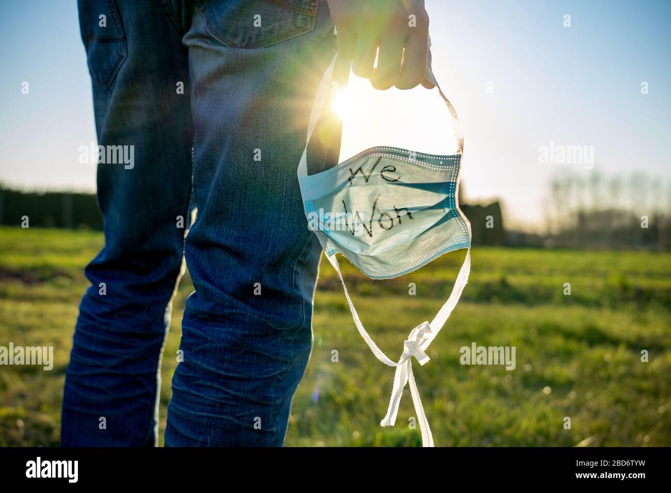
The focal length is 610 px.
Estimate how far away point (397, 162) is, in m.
0.635
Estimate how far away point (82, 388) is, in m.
0.711
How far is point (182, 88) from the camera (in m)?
0.702
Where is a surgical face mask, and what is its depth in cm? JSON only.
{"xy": [389, 228], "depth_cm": 63.1}
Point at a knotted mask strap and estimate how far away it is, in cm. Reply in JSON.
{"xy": [411, 347], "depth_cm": 58.4}
